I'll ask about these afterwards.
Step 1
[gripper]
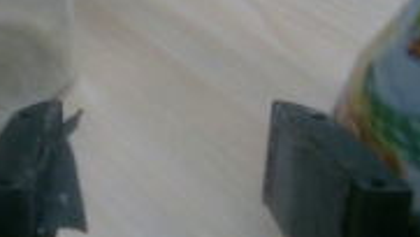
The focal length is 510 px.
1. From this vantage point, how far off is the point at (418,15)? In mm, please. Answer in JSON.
{"result_mm": 152}
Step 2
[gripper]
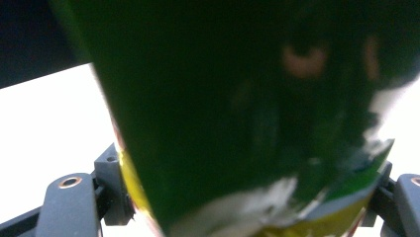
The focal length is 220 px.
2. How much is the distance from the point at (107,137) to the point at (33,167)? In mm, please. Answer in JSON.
{"result_mm": 75}
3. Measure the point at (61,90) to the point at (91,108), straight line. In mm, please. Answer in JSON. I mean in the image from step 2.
{"result_mm": 152}
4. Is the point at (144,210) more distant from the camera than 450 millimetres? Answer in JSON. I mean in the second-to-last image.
{"result": false}
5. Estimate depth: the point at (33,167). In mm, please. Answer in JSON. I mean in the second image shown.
{"result_mm": 220}
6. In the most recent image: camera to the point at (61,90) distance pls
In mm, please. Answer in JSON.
{"result_mm": 433}
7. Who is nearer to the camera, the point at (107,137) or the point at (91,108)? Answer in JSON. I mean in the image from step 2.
{"result": "point at (107,137)"}
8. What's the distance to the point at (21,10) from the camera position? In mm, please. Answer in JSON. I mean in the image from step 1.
{"result_mm": 176}
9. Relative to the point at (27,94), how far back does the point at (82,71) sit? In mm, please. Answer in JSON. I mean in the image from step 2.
{"result_mm": 121}
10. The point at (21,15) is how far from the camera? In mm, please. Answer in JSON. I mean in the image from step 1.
{"result_mm": 177}
